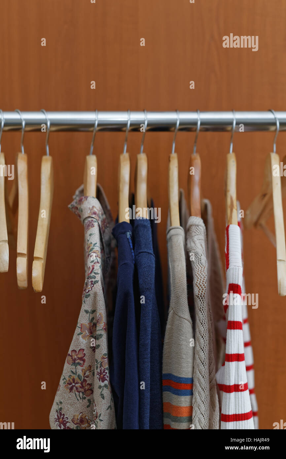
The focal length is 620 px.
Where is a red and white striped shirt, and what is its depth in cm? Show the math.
Pixel: (246, 335)
Endpoints: (237, 201), (255, 427)
Size in pixels = √((255 − 237)² + (427 − 201)²) = 227 px
True size ≈ 33.9 cm
Depth = focal length × true size / size in pixels = 620 × 33.9 / 227 = 92.6 cm
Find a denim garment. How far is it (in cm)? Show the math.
Pixel: (125, 335)
Endpoints: (123, 222), (126, 427)
Size in pixels = √((126 − 123)² + (427 − 222)²) = 205 px
True size ≈ 25.3 cm
Depth = focal length × true size / size in pixels = 620 × 25.3 / 205 = 76.5 cm
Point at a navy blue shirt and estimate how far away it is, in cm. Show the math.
Pixel: (148, 328)
Endpoints: (142, 218), (153, 428)
Size in pixels = √((153 − 142)² + (428 − 218)²) = 210 px
True size ≈ 26.1 cm
Depth = focal length × true size / size in pixels = 620 × 26.1 / 210 = 77.1 cm
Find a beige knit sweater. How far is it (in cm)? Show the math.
Pixel: (203, 332)
Endpoints: (195, 216), (206, 428)
Size in pixels = √((206 − 195)² + (428 − 216)²) = 212 px
True size ≈ 26.6 cm
Depth = focal length × true size / size in pixels = 620 × 26.6 / 212 = 77.8 cm
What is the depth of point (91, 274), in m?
0.782
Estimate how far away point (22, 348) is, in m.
1.089
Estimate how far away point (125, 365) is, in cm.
77.7
